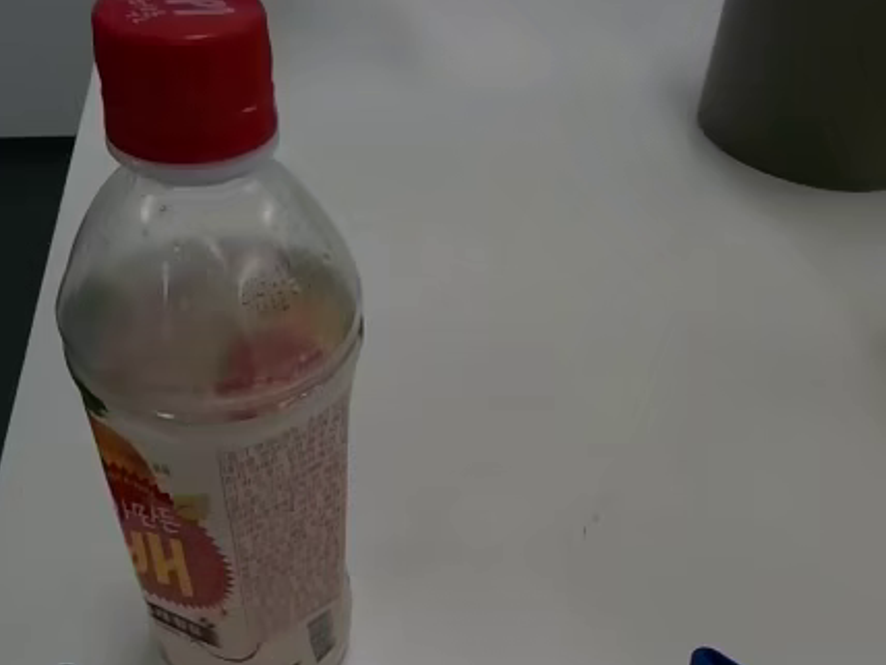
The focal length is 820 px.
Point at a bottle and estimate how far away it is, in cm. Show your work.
Position in the image: (212, 334)
Endpoints: (63, 340), (361, 340)
Span in pixels = 361 - 63 = 298 px
Actual span ≈ 6.1 cm
Depth = focal length × actual span / span in pixels = 820 × 6.1 / 298 = 16.8 cm
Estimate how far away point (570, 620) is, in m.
0.292
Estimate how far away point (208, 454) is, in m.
0.168
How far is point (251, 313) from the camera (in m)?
0.154
